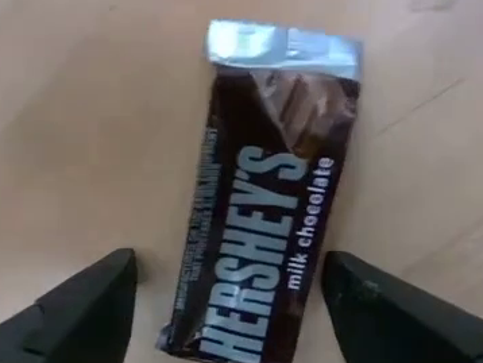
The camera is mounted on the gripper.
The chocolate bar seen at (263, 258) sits 1.7 centimeters from the gripper's fingertips.
